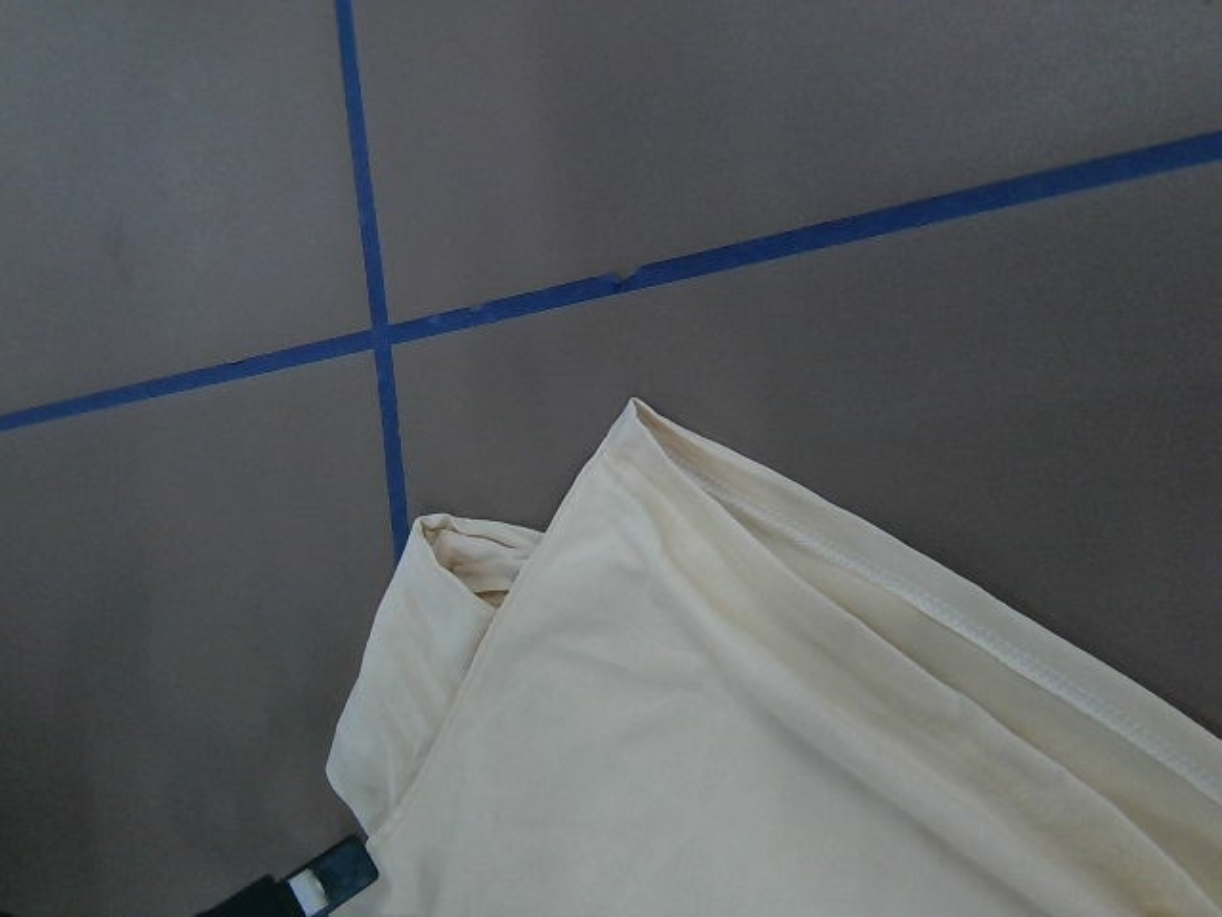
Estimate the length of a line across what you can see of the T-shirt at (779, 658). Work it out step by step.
Real span ≈ 31.5 cm
Opposite edges: (363, 658), (1093, 658)
Span in pixels = 1093 − 363 = 730 px
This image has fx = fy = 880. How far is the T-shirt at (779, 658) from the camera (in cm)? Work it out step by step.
Distance = focal length × real span / span in pixels = 880 × 31.5 / 730 = 38.0 cm
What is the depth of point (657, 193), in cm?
38.0
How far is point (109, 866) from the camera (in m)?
0.499
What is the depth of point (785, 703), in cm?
35.5
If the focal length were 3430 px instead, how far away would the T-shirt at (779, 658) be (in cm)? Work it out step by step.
Distance = focal length × real span / span in pixels = 3430 × 31.5 / 730 = 148.0 cm
